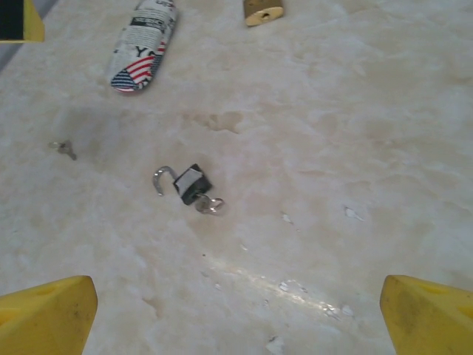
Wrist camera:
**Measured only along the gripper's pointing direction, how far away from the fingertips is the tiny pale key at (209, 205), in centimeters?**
To be level with the tiny pale key at (209, 205), the gripper must still advance 16.9 cm.

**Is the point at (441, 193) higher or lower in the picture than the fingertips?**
The point at (441, 193) is higher in the picture.

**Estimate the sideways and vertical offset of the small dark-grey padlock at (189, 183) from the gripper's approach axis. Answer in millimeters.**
The in-plane displacement from the gripper axis to the small dark-grey padlock at (189, 183) amounts to 45 mm left and 52 mm down.

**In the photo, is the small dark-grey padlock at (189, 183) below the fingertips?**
No.

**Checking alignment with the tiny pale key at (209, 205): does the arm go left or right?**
From the hand's current position, the tiny pale key at (209, 205) is to the left.

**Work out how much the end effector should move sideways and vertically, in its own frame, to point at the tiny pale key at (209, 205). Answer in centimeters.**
The sideways and vertical offset from the gripper's axis to the tiny pale key at (209, 205) is 2.5 cm left and 6.8 cm down.

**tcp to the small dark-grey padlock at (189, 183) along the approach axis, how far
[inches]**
Depth-wise, along the approach, the small dark-grey padlock at (189, 183) lies in front of the fingers by 7.2 in.

